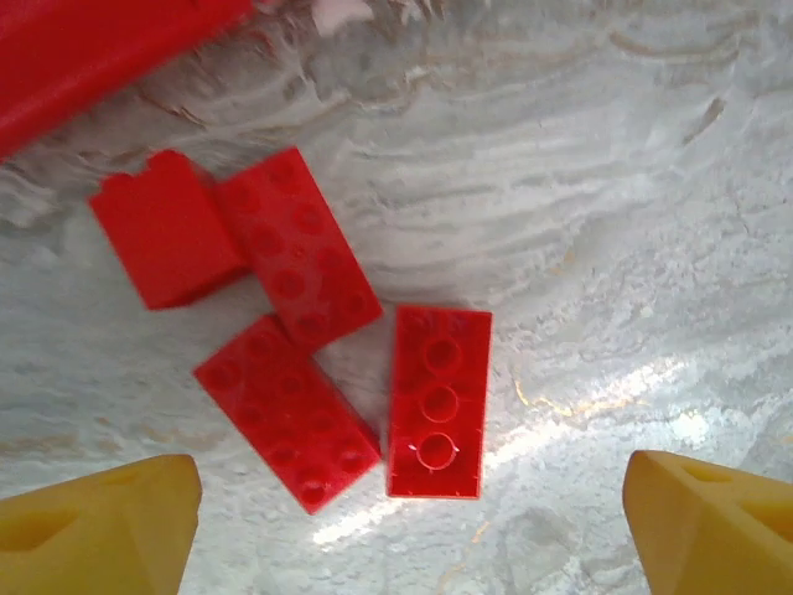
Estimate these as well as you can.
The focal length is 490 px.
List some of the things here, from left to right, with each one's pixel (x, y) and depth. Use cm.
red toy brick: [58, 57]; 13.5 cm
red toy brick: [165, 224]; 14.5 cm
red toy brick: [293, 415]; 16.2 cm
red toy brick: [294, 242]; 16.0 cm
red toy brick: [440, 371]; 16.3 cm

